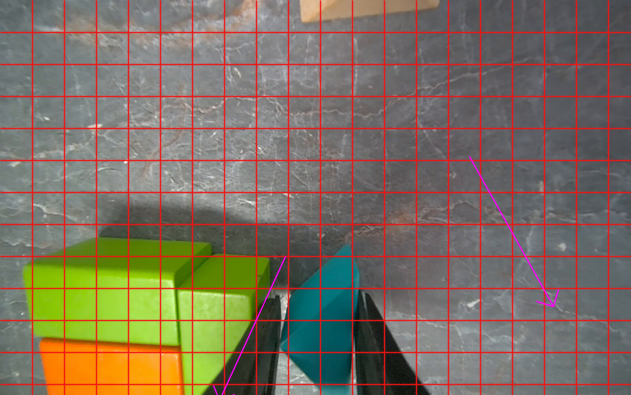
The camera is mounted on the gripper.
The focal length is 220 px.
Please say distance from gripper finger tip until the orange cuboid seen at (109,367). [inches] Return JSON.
{"answer_in": 4}
